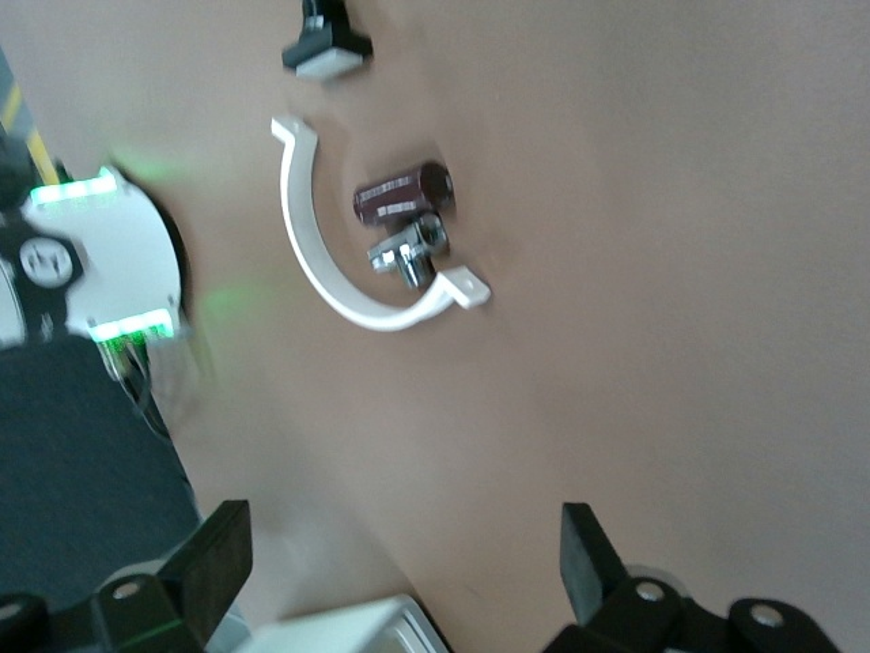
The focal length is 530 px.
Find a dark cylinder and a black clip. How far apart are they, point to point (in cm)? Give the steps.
Dark cylinder: pixel (403, 193), depth ≈ 31.6 cm
Black clip: pixel (325, 41), depth ≈ 30.9 cm
Difference across the image ≈ 9.9 cm
Depth difference = 31.6 − 30.9 = 0.7 cm
Straight-line distance = √(difference across the image² + depth difference²) = √(9.9² + 0.7²) = 9.9 cm
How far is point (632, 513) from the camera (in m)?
0.324
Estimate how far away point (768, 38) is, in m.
0.210
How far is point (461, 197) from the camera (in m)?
0.323
